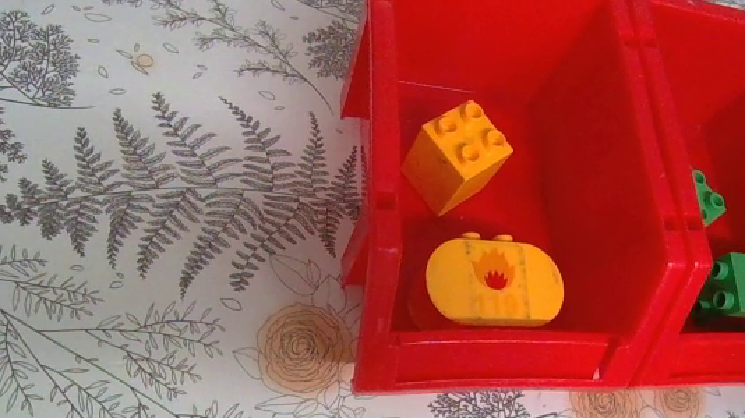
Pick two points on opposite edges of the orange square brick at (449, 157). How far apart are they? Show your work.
Physical span ≈ 4.7 cm
Opposite edges: (413, 185), (494, 125)
Apparent span = √((494 − 413)² + (185 − 125)²) = 101 px
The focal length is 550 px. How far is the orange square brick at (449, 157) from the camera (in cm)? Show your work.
Depth = focal length × physical span / apparent span = 550 × 4.7 / 101 = 25.6 cm
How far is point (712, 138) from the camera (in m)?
0.335
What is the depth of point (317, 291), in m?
0.245
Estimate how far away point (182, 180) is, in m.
0.246
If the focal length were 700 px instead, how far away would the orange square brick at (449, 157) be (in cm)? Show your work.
Depth = focal length × physical span / apparent span = 700 × 4.7 / 101 = 32.6 cm
